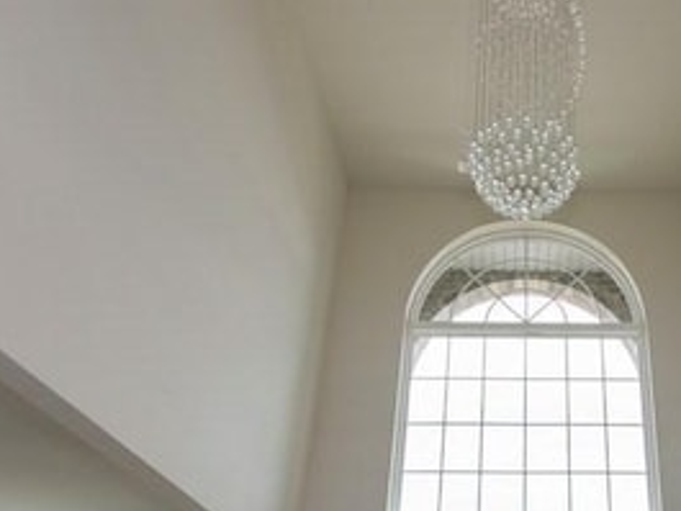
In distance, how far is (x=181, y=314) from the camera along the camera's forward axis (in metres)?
3.43

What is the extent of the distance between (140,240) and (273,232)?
1.46 m

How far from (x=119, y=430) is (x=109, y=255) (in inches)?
25.0

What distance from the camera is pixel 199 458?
352 cm

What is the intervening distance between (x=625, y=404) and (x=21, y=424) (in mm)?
3612

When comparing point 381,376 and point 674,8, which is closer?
point 674,8

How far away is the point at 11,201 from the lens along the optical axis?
247cm

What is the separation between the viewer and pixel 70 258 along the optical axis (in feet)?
8.89

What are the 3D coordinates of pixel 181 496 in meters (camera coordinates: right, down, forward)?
(-0.68, 1.09, 3.41)

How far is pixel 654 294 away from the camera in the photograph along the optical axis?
202 inches

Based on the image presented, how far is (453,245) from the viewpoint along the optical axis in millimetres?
5724

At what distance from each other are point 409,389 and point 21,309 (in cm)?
327

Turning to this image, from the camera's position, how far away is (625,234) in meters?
5.47

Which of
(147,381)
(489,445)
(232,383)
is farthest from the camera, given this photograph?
(489,445)

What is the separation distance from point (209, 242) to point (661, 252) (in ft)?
11.2

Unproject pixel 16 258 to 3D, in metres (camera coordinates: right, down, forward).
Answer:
(-0.89, 0.03, 2.46)

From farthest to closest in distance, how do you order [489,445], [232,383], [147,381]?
[489,445] → [232,383] → [147,381]

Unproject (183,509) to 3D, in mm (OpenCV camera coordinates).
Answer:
(-702, 1198, 3569)

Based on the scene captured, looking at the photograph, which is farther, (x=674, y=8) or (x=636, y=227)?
(x=636, y=227)

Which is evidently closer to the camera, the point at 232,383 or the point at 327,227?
the point at 232,383

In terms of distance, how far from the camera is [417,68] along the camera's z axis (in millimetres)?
5135

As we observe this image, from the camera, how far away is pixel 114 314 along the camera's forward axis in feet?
9.61

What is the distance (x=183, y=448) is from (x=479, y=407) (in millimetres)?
2396
